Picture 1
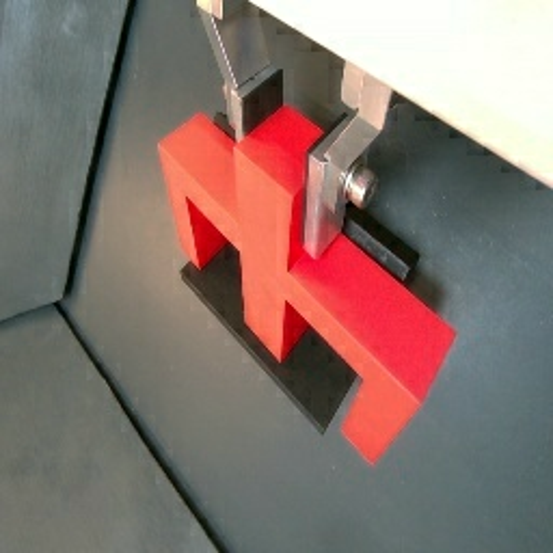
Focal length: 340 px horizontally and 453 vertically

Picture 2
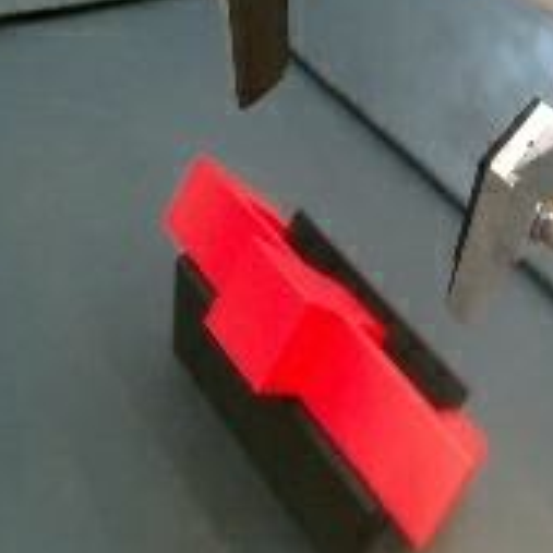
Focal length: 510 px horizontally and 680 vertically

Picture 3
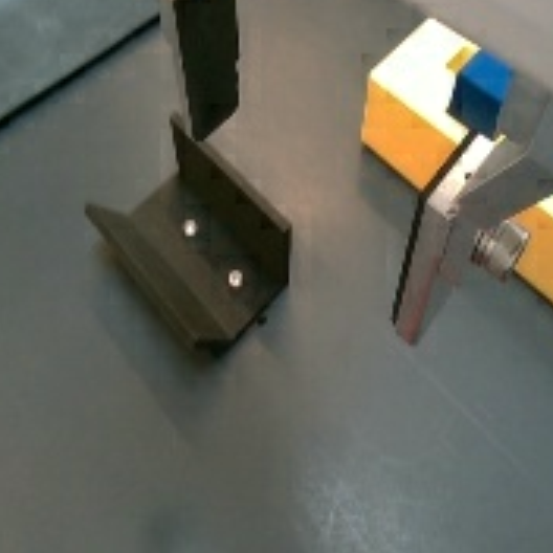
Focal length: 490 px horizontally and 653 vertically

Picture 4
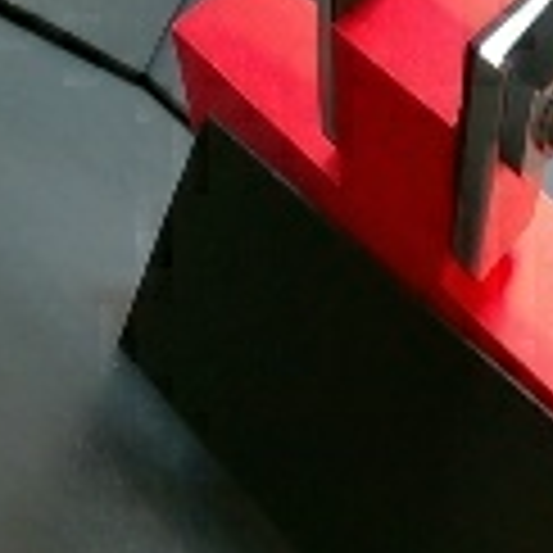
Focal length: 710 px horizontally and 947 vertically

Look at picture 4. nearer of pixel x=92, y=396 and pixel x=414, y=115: pixel x=414, y=115
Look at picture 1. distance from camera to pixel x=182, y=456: 11.6 inches
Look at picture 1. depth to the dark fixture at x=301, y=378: 7.8 inches
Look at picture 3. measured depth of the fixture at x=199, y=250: 14.4 inches
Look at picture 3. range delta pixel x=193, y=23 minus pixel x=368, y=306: -7.7 inches
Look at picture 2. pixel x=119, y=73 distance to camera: 16.0 inches
